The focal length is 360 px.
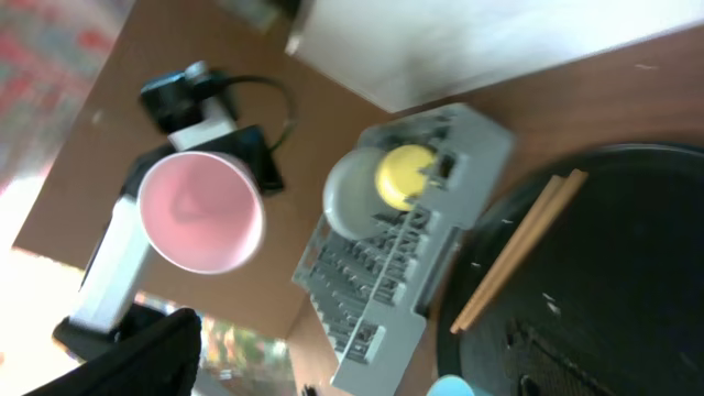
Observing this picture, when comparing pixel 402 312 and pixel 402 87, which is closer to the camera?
pixel 402 312

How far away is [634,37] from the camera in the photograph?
1.395 ft

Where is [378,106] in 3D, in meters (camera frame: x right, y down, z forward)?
(0.090, -0.274, 1.068)

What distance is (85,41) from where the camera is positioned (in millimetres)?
1710

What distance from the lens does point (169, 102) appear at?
0.308m

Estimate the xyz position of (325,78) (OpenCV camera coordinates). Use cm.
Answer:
(-6.7, -33.8, 101.1)

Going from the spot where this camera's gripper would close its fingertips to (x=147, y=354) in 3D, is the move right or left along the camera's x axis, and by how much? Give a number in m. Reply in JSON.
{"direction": "left", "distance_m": 0.040}

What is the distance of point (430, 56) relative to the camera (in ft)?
2.293

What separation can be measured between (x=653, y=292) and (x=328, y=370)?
64.0 cm

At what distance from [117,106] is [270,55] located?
1.332 ft

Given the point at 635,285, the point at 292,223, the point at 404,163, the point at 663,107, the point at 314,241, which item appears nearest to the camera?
the point at 635,285

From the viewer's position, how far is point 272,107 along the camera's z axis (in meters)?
0.978

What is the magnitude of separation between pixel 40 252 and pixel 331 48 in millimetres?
875

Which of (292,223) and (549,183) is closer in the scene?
(549,183)

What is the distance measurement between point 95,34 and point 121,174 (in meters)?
1.268

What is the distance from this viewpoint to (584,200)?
391 mm

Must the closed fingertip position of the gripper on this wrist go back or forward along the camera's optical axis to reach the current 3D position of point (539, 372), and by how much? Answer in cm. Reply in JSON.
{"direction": "back", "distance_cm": 1.9}

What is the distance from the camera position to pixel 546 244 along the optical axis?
41.0 cm

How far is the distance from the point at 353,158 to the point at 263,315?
0.646 meters

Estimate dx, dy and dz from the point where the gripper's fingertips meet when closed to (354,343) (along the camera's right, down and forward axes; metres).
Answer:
(0.009, 0.181, 0.433)

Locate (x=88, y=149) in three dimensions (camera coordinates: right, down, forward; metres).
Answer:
(-0.654, -0.123, 0.889)

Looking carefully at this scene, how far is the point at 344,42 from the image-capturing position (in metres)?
0.805

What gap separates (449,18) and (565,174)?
307 millimetres

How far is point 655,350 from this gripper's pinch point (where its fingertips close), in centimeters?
31.4

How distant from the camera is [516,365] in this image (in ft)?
0.281

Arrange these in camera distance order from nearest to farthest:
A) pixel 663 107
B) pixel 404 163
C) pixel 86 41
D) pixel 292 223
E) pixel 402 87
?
pixel 663 107 < pixel 404 163 < pixel 402 87 < pixel 292 223 < pixel 86 41

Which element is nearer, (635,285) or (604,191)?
(635,285)
